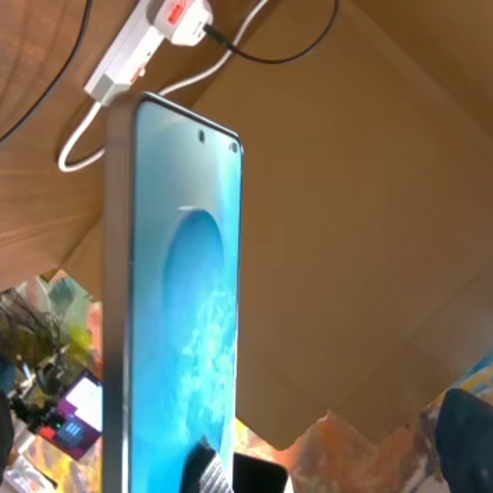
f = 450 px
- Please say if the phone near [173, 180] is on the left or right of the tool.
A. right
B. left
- B
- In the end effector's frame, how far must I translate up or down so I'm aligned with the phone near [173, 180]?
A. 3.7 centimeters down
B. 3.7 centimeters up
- B
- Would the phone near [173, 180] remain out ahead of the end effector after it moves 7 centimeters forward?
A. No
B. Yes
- A
